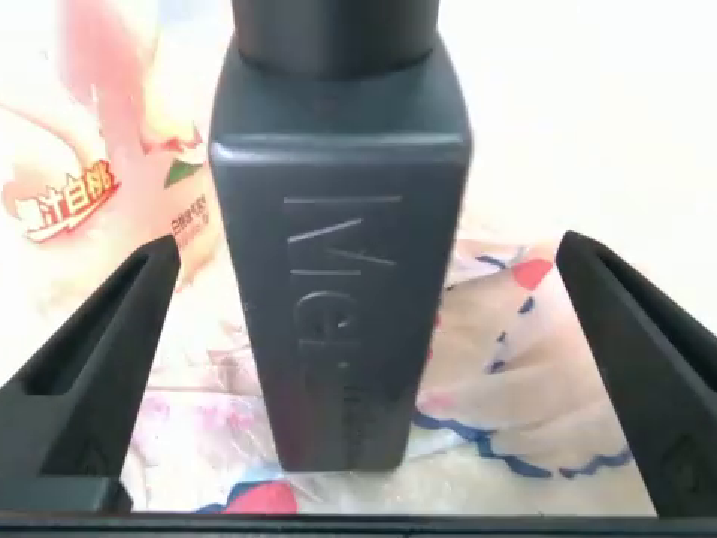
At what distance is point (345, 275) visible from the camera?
0.226 feet

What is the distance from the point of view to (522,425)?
139 millimetres

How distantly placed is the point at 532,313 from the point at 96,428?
0.132 m

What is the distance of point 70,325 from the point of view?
83 mm

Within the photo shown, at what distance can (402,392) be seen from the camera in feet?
0.316

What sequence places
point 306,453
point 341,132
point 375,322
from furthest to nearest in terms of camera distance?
point 306,453 → point 375,322 → point 341,132

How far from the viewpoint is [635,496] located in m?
0.130

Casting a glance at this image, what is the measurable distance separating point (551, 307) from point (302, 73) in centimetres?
12.8

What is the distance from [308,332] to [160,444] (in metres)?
0.082

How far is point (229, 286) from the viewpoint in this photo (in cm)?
16.6

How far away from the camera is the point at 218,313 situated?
0.164 m

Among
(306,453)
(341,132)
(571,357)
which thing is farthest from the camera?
(571,357)

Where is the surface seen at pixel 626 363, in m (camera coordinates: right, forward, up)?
(0.050, 0.093, -0.018)

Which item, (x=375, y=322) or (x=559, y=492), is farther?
(x=559, y=492)

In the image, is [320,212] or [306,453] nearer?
[320,212]

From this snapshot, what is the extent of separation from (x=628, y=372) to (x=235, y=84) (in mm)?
85

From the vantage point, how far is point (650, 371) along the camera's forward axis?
0.086 meters

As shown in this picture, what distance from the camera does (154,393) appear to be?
0.470 feet

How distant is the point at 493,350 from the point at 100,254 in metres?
0.118

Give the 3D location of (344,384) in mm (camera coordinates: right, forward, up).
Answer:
(-3, 92, -22)

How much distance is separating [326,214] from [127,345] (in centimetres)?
5.1

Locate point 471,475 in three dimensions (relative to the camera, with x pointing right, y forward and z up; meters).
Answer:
(0.029, 0.130, -0.055)
